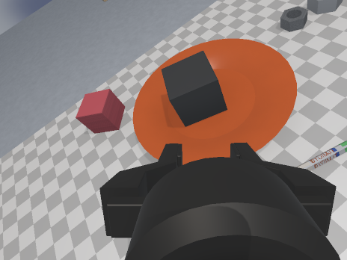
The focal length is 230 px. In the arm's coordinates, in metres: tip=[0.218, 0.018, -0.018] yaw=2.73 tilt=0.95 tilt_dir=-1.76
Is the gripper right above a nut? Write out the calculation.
Nut: pixel (294, 22)
Going straight down, the gripper lands at: (223, 185)
Gap right in the image ≈ 0.102 m
Gap up in the image ≈ 0.174 m
Image right, in the arm's axes = (cos(yaw), sin(yaw)) = (cos(2.73), sin(2.73)) = (-0.916, 0.400)
Image up, in the arm's axes = (-sin(yaw), cos(yaw)) = (-0.400, -0.916)
Move = gap right · image right + gap up · image up = 0.102 · (-0.916, 0.400) + 0.174 · (-0.400, -0.916) = (-0.163, -0.119) m
New position = tip + move = (0.218, 0.018) + (-0.163, -0.119) = (0.055, -0.101) m
Distance to move = √((-0.163)² + (-0.119)²) = 0.202 m
Lined up (within 0.02 m)? 0.202 ≥ 0.02, so no
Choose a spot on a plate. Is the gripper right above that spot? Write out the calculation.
Plate: pixel (246, 94)
Going straight down, the gripper lands at: (223, 185)
Gap right in the image ≈ 0.034 m
Gap up in the image ≈ 0.091 m
Image right, in the arm's axes = (cos(yaw), sin(yaw)) = (cos(2.73), sin(2.73)) = (-0.916, 0.400)
Image up, in the arm's axes = (-sin(yaw), cos(yaw)) = (-0.400, -0.916)
Move = gap right · image right + gap up · image up = 0.034 · (-0.916, 0.400) + 0.091 · (-0.400, -0.916) = (-0.068, -0.070) m
New position = tip + move = (0.218, 0.018) + (-0.068, -0.070) = (0.150, -0.052) m
Distance to move = √((-0.068)² + (-0.070)²) = 0.098 m
Lined up (within 0.02 m)? 0.098 ≥ 0.02, so no
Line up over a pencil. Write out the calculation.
Pencil: pixel (345, 146)
Going straight down, the gripper lands at: (223, 185)
Gap right in the image ≈ 0.095 m
Gap up in the image ≈ 0.017 m
Image right, in the arm's axes = (cos(yaw), sin(yaw)) = (cos(2.73), sin(2.73)) = (-0.916, 0.400)
Image up, in the arm's axes = (-sin(yaw), cos(yaw)) = (-0.400, -0.916)
Move = gap right · image right + gap up · image up = 0.095 · (-0.916, 0.400) + 0.017 · (-0.400, -0.916) = (-0.094, 0.022) m
New position = tip + move = (0.218, 0.018) + (-0.094, 0.022) = (0.124, 0.040) m
Distance to move = √((-0.094)² + 0.022²) = 0.097 m
Lined up to begin with (within 0.02 m)? 0.097 ≥ 0.02, so no
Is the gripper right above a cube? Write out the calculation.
Cube: pixel (194, 89)
Going straight down, the gripper lands at: (223, 185)
Gap right in the image ≈ -0.008 m
Gap up in the image ≈ 0.071 m
Image right, in the arm's axes = (cos(yaw), sin(yaw)) = (cos(2.73), sin(2.73)) = (-0.916, 0.400)
Image up, in the arm's axes = (-sin(yaw), cos(yaw)) = (-0.400, -0.916)
Move = gap right · image right + gap up · image up = -0.008 · (-0.916, 0.400) + 0.071 · (-0.400, -0.916) = (-0.021, -0.068) m
New position = tip + move = (0.218, 0.018) + (-0.021, -0.068) = (0.197, -0.050) m
Distance to move = √((-0.021)² + (-0.068)²) = 0.071 m
Lined up (within 0.02 m)? 0.071 ≥ 0.02, so no
